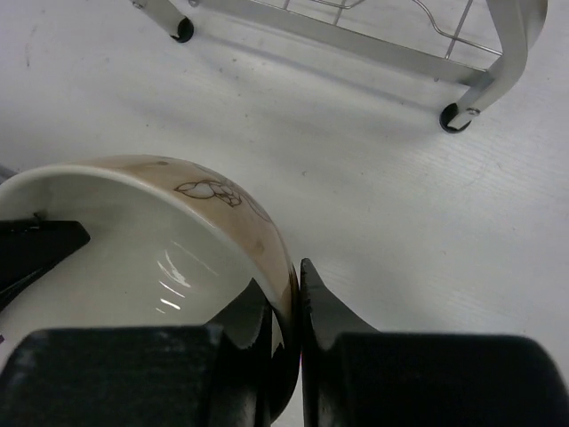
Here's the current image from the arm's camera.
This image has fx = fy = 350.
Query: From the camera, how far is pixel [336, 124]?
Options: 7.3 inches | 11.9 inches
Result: 11.9 inches
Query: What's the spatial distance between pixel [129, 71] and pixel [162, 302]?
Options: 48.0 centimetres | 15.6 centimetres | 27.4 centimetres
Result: 27.4 centimetres
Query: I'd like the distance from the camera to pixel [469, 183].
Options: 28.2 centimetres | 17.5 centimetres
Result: 28.2 centimetres
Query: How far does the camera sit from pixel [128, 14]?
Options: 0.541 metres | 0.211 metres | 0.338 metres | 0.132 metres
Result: 0.338 metres
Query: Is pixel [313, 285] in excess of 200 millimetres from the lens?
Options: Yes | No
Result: No
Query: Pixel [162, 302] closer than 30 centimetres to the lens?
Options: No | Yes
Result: Yes
